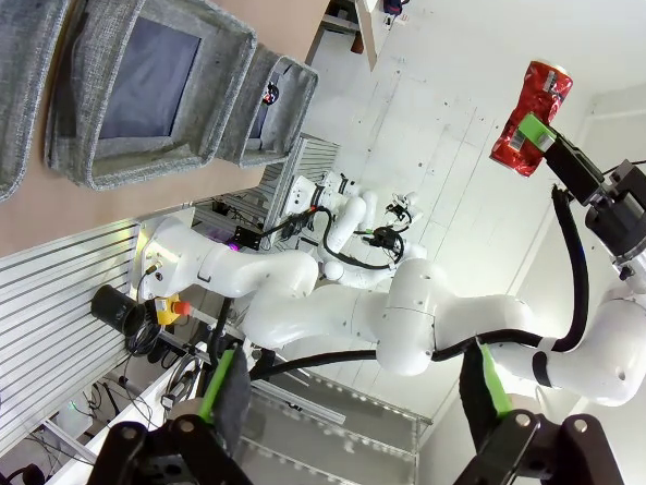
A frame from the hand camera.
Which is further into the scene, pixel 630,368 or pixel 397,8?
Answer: pixel 397,8
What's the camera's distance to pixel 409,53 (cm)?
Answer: 309cm
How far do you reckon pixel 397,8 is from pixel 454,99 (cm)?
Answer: 129cm
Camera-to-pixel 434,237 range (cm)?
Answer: 338cm
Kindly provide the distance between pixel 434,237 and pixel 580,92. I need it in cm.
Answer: 196cm
